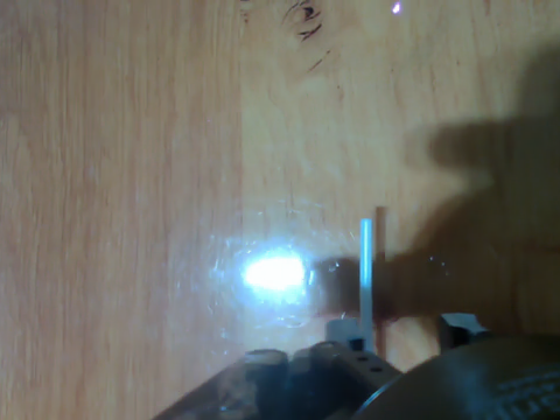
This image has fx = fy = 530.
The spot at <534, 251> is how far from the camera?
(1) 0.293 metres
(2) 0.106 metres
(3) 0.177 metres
(1) 0.293 metres
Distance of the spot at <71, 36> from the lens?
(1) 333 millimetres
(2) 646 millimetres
(1) 333 millimetres
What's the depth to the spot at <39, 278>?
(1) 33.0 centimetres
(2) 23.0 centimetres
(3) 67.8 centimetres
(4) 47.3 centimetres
(1) 33.0 centimetres
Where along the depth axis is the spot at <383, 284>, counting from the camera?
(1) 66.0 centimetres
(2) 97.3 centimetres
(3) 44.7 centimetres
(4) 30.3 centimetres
(4) 30.3 centimetres
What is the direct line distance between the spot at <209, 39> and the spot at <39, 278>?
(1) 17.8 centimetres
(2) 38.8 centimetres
(1) 17.8 centimetres
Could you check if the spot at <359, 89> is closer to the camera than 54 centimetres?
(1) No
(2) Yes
(2) Yes
